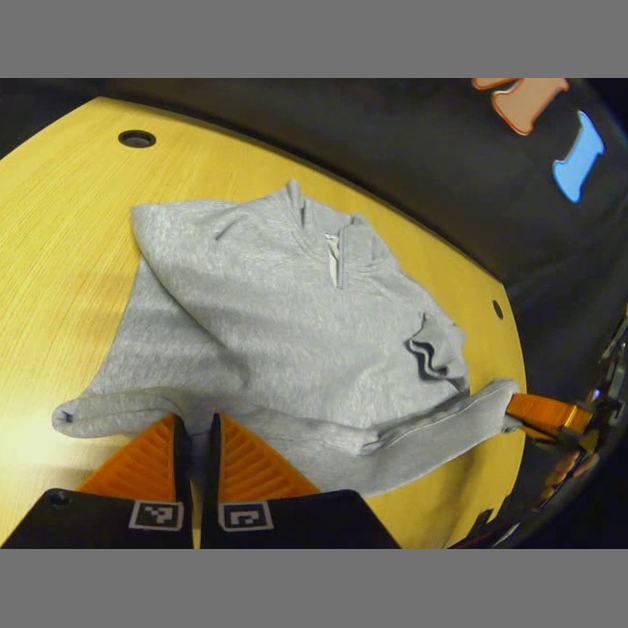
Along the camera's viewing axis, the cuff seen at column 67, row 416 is 14.5 centimetres out.
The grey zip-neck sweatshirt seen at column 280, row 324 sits 25.6 centimetres from the camera.
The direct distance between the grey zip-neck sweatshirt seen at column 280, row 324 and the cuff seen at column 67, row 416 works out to 18.4 centimetres.
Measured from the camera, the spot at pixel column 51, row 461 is 12.8 centimetres away.
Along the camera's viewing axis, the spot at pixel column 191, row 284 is 22.4 centimetres out.
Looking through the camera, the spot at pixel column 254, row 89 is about 30.5 centimetres away.
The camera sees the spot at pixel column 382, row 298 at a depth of 36.2 centimetres.
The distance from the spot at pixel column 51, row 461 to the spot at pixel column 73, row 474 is 1.9 centimetres.
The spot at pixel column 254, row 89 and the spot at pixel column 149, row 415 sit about 43.9 centimetres from each other.
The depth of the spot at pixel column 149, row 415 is 16.4 centimetres.
